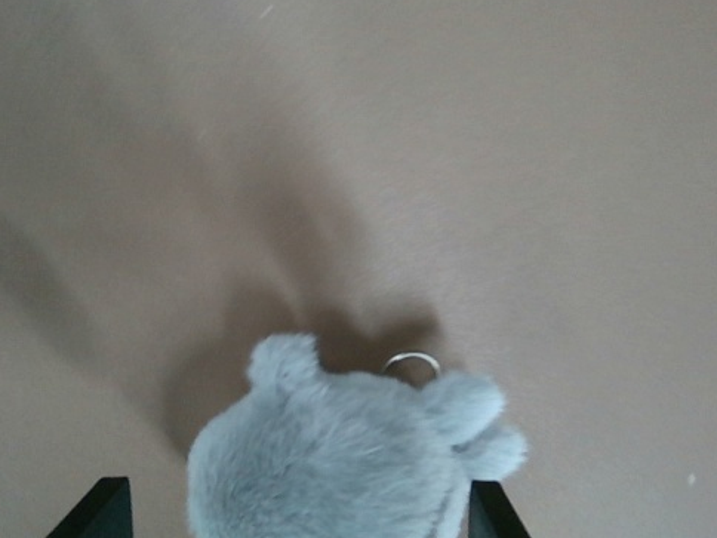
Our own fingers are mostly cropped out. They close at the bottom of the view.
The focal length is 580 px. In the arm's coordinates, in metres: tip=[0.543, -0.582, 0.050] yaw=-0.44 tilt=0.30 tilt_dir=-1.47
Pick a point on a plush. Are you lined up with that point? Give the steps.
Plush: at (332, 503)
Spot straight below the gripper: (300, 512)
Offset right in the picture ≈ 0.009 m
Offset up in the picture ≈ 0.007 m
Picture right, in the arm's axes = (cos(yaw), sin(yaw)) = (cos(-0.44), sin(-0.44)) = (0.905, -0.426)
Picture up, in the arm's axes = (-sin(yaw), cos(yaw)) = (0.426, 0.905)
Move = offset right × picture right + offset up × picture up = 0.009 × (0.905, -0.426) + 0.007 × (0.426, 0.905) = (0.011, 0.003) m
New position = tip + move = (0.543, -0.582) + (0.011, 0.003) = (0.554, -0.579) m
Distance to move = √(0.011² + 0.003²) = 0.011 m
Lined up (within 0.02 m)? 0.011 < 0.02, so yes
